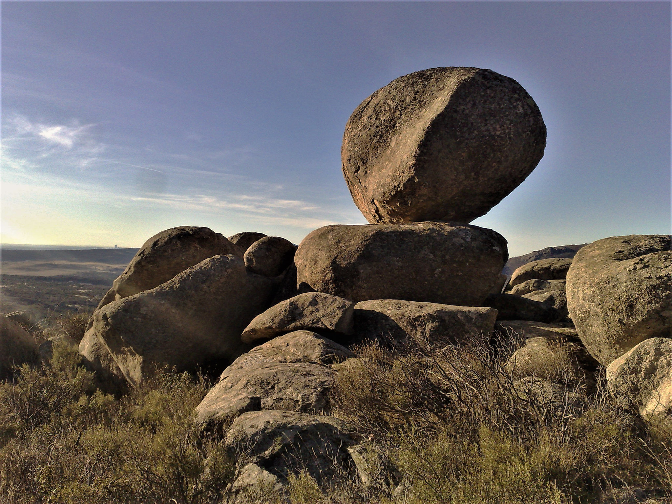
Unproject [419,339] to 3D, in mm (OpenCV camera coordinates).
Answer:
(1045, 1091, 5148)

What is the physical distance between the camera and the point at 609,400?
386 centimetres

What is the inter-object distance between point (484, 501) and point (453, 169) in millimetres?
6381

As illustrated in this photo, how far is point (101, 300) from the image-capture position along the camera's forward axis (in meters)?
11.9

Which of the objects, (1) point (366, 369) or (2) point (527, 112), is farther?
(2) point (527, 112)

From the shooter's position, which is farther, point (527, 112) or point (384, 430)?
point (527, 112)

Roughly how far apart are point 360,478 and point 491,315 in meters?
3.79

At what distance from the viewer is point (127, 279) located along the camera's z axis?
9.23 meters

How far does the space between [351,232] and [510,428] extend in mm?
5169

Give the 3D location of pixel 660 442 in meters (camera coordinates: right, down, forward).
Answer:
(2.60, 1.53, 3.30)

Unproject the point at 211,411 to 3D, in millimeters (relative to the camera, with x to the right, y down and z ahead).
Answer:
(-1314, 1684, 4340)

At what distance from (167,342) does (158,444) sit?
3.98 metres

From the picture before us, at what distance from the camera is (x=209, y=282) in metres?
7.65

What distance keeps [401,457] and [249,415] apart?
5.66 feet

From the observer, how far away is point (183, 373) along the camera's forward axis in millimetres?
6289

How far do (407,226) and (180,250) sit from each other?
5097mm

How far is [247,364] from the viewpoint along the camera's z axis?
5688 millimetres

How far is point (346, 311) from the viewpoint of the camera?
6336 millimetres

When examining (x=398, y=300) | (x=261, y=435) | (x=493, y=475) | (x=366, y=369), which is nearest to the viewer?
(x=493, y=475)

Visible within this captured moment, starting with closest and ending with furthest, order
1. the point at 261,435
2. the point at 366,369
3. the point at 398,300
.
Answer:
the point at 261,435 → the point at 366,369 → the point at 398,300

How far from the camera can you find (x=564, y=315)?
835 centimetres

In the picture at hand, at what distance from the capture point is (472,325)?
5922 millimetres
